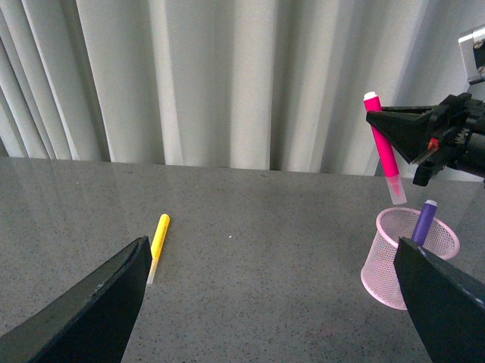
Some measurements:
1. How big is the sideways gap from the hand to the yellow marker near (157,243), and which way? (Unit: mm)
133 mm to the left.
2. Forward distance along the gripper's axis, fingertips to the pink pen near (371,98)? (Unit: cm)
22.7 cm.
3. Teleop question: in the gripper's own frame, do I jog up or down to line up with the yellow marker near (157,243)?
Down.
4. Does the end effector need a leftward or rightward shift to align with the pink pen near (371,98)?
Right.
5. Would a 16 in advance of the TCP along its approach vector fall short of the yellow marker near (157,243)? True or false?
False.
